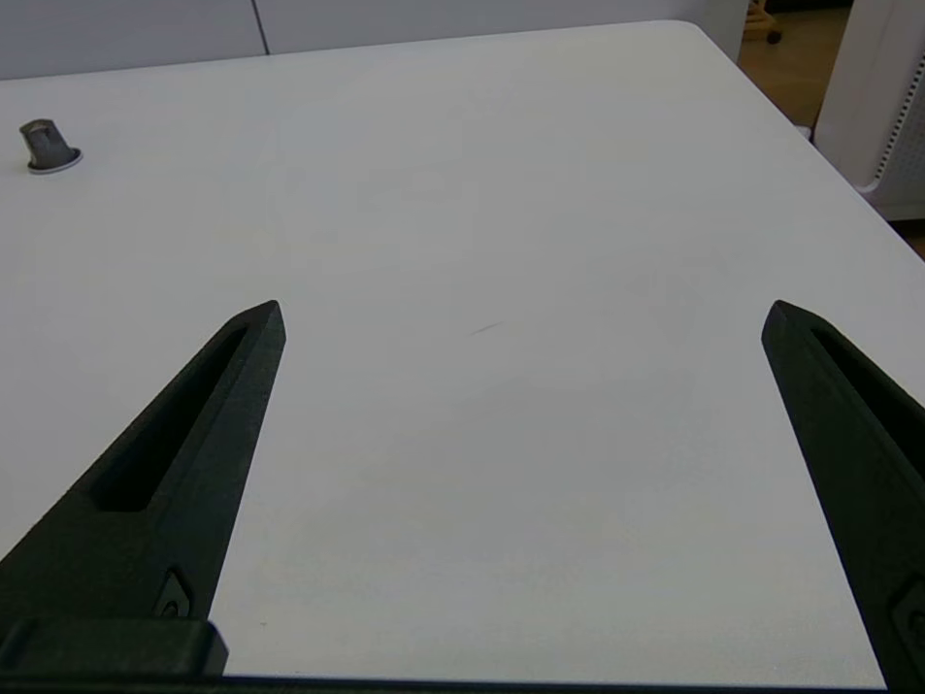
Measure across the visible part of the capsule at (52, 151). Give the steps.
Real span: about 3.7 cm
Endpoints: (44, 118), (57, 170)
Apparent span = sqrt((57 - 44)^2 + (170 - 118)^2) = 54 px
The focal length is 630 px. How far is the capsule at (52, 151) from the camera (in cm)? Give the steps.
Distance = focal length * real span / apparent span = 630 * 3.7 / 54 = 43.2 cm
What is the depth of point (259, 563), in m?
0.259
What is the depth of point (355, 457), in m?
0.288
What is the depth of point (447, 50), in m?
0.569
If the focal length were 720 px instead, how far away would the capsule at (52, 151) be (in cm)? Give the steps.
Distance = focal length * real span / apparent span = 720 * 3.7 / 54 = 49.3 cm
